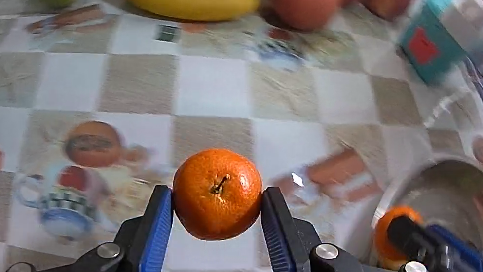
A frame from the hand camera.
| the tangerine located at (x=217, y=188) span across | 1.4 in |
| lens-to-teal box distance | 11.1 in |
